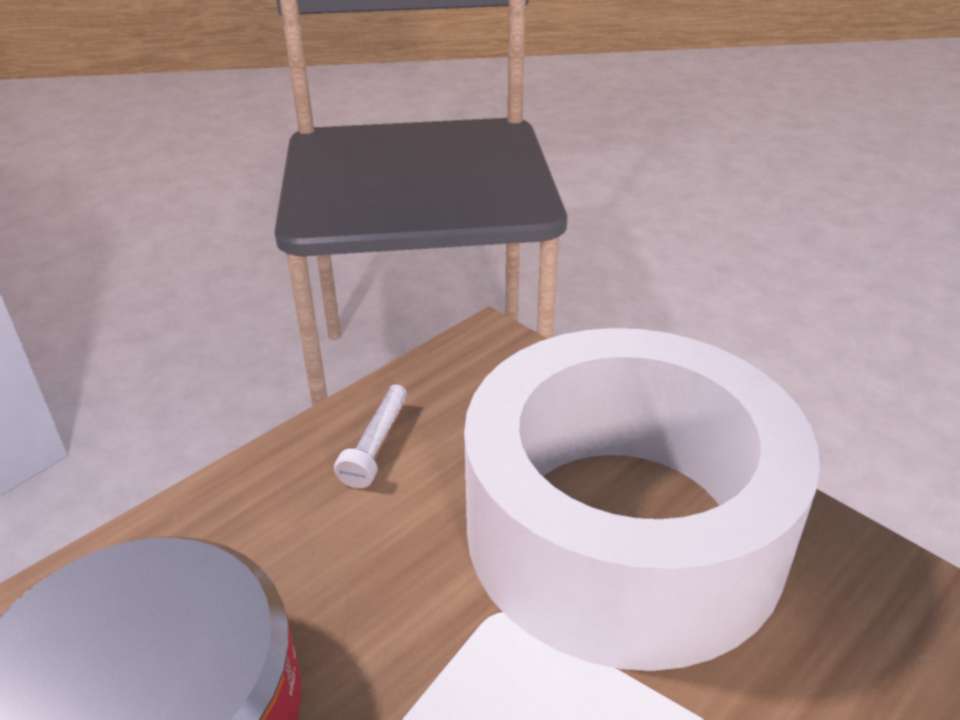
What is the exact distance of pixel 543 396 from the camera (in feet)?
0.98

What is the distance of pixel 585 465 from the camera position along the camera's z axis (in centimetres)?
33.0

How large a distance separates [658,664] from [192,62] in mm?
3285

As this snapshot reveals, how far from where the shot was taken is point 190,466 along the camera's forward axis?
153.0cm

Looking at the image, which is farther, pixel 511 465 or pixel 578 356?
pixel 578 356

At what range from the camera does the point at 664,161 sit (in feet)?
8.23

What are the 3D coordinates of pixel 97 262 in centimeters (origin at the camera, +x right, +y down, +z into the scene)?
(-92.6, -23.6, 208.5)

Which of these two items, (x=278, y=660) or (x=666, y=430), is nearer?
(x=278, y=660)

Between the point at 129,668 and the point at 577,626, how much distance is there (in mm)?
124

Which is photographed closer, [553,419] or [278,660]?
[278,660]

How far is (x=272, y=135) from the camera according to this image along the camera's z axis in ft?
8.79

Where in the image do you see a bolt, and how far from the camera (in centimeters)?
(360, 459), 31.3 centimeters

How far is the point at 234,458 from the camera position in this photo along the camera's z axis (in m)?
0.34

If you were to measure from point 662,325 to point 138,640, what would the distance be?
170.6 cm

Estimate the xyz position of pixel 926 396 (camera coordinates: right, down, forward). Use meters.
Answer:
(0.863, 0.071, 1.665)

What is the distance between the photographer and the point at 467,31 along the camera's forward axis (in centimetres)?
316.4

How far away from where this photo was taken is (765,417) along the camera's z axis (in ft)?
0.92

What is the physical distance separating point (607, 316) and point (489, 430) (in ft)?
5.38
